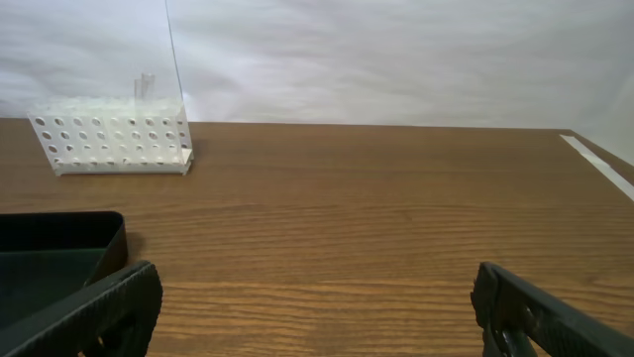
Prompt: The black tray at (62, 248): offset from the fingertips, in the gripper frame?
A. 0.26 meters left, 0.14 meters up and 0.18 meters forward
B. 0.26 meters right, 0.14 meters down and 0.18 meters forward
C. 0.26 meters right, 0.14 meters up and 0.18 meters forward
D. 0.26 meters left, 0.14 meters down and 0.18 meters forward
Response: D

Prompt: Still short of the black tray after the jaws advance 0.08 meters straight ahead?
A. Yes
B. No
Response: A

